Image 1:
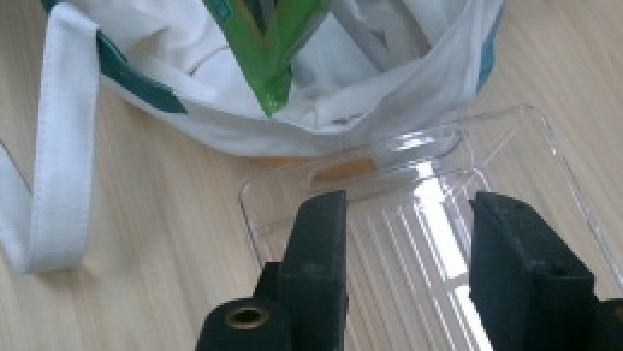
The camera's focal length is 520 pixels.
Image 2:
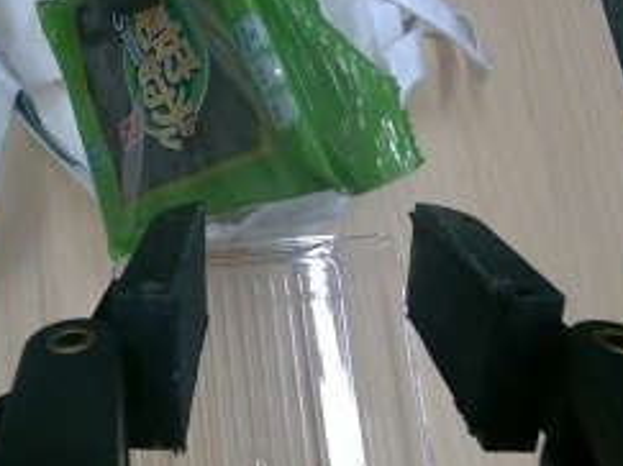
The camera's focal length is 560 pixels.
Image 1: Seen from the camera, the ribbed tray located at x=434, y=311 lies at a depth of 29cm.
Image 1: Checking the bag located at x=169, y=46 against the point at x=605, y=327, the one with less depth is the point at x=605, y=327.
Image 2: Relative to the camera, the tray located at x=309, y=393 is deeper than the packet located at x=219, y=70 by 21cm.
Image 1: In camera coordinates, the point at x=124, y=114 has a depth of 32cm.
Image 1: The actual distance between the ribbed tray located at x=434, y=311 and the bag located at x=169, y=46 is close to 22cm.
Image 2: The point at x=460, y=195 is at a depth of 43cm.
